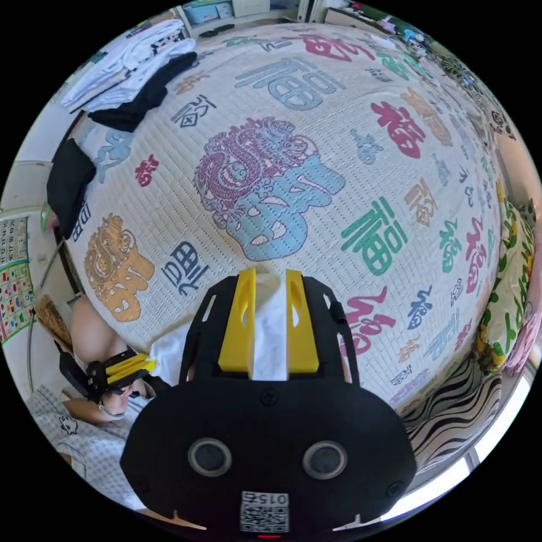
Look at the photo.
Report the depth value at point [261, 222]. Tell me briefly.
Roughly 19 cm from the viewpoint.

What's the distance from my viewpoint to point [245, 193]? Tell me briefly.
Around 18 cm.

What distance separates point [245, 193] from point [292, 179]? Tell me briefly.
Roughly 6 cm.

